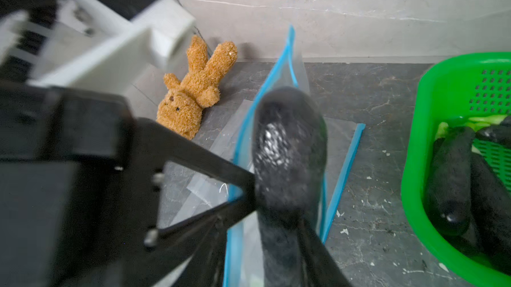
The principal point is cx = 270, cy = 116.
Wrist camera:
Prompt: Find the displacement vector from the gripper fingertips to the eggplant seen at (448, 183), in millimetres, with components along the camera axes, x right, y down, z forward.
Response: 211, 21, 124

